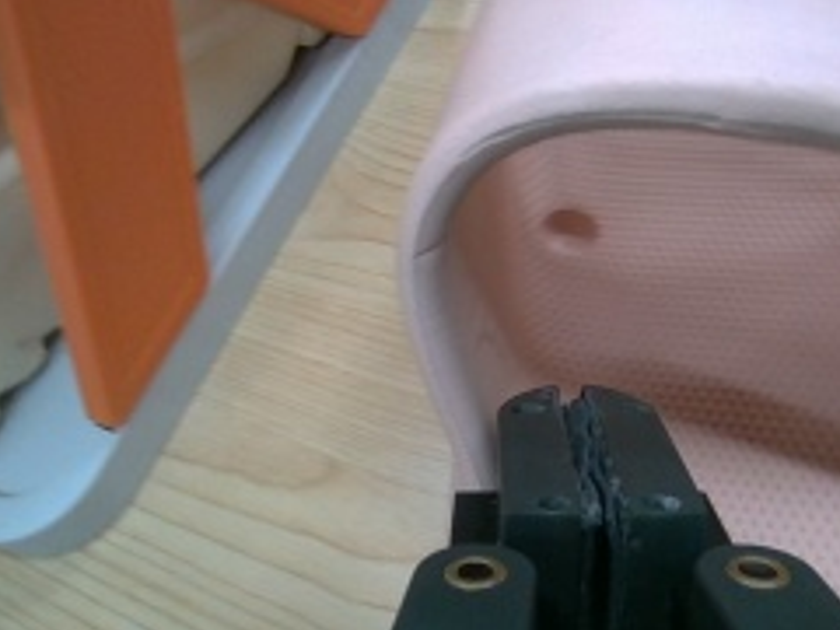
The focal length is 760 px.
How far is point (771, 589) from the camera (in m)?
0.069
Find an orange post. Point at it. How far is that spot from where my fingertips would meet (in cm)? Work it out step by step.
Where the fingertips would meet: at (569, 456), depth: about 11.2 cm
Orange post: at (85, 54), depth: about 12.1 cm
Ahead = object depth - fingertip depth = 12.1 - 11.2 = 0.9 cm
Right of the fingertips: about -7.7 cm
Down from the fingertips: about -6.4 cm
Total distance = sqrt(ahead^2 + right^2 + down^2) = sqrt(0.9^2 + (-7.7)^2 + (-6.4)^2) = 10.1 cm
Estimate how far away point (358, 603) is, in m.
0.143
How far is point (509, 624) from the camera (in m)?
0.064
